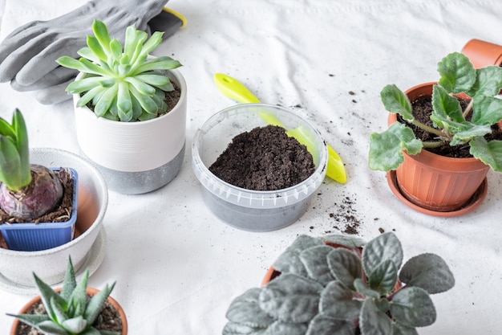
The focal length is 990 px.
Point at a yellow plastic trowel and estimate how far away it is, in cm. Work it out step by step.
Position in the image: (297, 134)
Edges: (214, 75), (346, 174)
Span in the image = √((346 - 214)² + (174 - 75)²) = 165 px
Actual span ≈ 17.2 cm
Distance = focal length · actual span / span in the image = 990 · 17.2 / 165 = 103.2 cm
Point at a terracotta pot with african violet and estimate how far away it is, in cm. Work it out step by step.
Position in the image: (437, 176)
Edges: (395, 115), (463, 213)
Span in the image = √((463 - 395)² + (213 - 115)²) = 119 px
Actual span ≈ 11.1 cm
Distance = focal length · actual span / span in the image = 990 · 11.1 / 119 = 92.3 cm
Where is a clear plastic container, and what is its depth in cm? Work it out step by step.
Position in the image: (253, 200)
Edges: (212, 116), (291, 222)
Span in the image = √((291 - 212)² + (222 - 116)²) = 132 px
Actual span ≈ 12.3 cm
Distance = focal length · actual span / span in the image = 990 · 12.3 / 132 = 92.2 cm
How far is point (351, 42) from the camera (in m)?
1.122
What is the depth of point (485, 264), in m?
0.916
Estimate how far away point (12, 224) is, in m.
0.821
